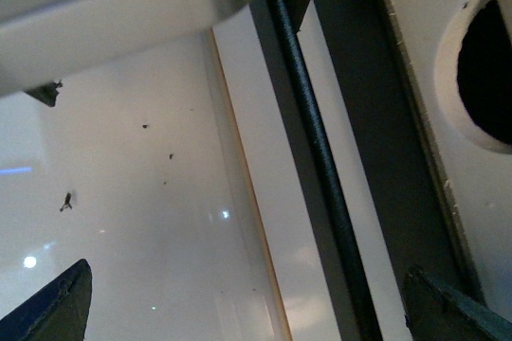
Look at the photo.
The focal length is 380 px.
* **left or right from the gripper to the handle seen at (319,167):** right
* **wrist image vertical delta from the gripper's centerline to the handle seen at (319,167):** up: 23 mm
